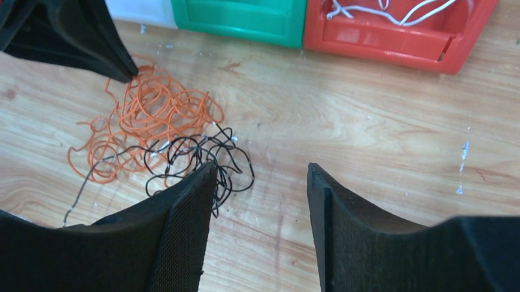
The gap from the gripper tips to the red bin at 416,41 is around 0.151 m.
